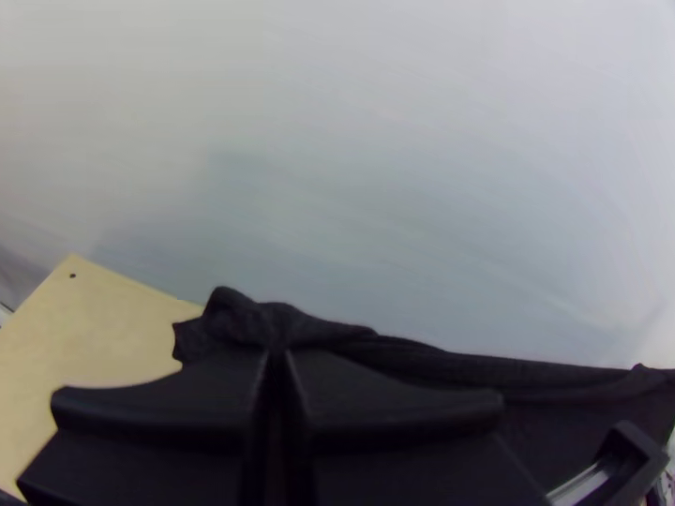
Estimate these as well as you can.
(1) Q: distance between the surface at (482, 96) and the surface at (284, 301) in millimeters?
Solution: A string stretched from the surface at (482, 96) to the surface at (284, 301) would measure 271 mm.
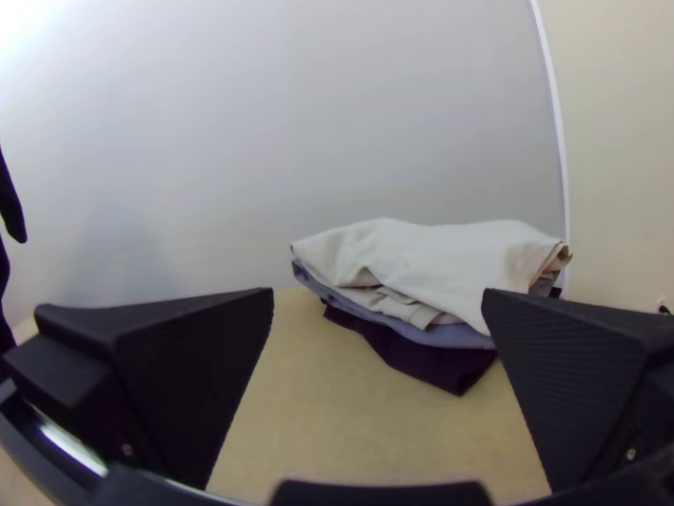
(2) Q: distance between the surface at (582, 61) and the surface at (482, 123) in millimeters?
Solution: A string stretched from the surface at (582, 61) to the surface at (482, 123) would measure 282 mm.
